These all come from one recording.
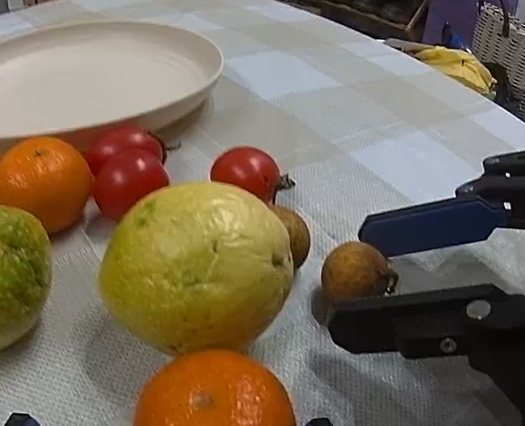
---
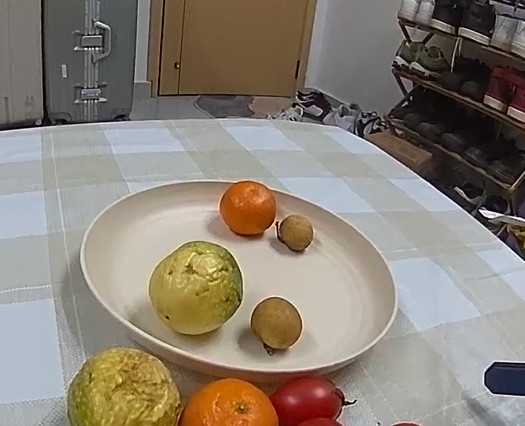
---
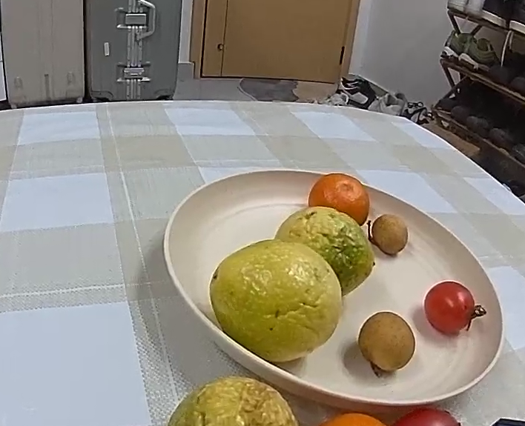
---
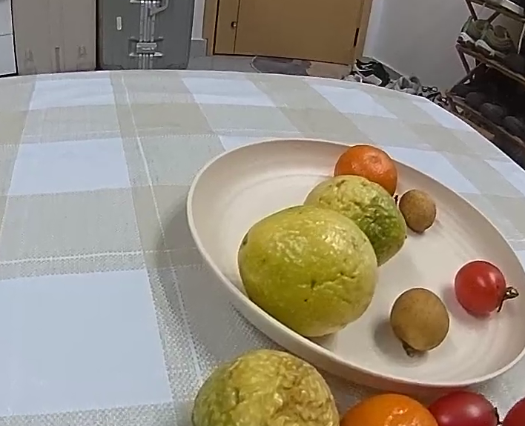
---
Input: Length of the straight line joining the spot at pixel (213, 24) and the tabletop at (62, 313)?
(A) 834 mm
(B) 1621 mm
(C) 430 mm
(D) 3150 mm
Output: D
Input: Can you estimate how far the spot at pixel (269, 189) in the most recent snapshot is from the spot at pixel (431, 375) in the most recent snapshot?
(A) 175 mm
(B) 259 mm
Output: A
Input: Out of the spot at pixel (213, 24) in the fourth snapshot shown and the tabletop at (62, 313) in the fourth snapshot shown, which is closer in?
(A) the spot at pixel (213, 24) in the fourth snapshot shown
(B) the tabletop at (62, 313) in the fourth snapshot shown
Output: B
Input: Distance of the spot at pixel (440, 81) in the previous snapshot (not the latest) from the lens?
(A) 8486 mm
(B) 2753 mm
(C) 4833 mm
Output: B
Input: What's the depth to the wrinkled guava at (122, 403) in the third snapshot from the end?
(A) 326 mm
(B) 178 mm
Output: B
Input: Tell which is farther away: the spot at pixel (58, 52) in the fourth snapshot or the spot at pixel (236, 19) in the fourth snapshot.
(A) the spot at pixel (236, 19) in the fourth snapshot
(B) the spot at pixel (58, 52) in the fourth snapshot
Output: A
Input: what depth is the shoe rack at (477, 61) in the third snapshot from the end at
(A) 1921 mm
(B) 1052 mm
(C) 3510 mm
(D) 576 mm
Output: A
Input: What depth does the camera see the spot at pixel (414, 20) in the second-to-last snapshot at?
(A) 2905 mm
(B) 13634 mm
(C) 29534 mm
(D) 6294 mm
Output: A
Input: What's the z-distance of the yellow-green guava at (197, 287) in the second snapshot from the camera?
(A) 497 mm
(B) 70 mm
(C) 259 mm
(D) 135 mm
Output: C
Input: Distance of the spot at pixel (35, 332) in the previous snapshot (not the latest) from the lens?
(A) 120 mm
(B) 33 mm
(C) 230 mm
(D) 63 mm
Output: C
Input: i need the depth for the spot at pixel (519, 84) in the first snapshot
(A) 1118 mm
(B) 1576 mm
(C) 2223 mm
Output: A
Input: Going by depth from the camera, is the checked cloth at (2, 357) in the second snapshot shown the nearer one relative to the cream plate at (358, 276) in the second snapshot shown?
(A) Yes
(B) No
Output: A
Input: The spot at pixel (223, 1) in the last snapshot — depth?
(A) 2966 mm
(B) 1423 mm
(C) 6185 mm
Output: A
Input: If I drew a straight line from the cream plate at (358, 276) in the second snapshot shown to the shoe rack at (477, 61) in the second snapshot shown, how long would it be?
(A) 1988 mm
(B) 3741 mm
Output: A
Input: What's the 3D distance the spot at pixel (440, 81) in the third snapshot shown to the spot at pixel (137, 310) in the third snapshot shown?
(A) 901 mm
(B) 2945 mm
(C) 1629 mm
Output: B
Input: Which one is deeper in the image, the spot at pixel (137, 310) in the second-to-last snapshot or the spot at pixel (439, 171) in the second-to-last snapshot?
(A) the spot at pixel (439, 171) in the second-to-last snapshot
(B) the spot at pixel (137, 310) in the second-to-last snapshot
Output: A
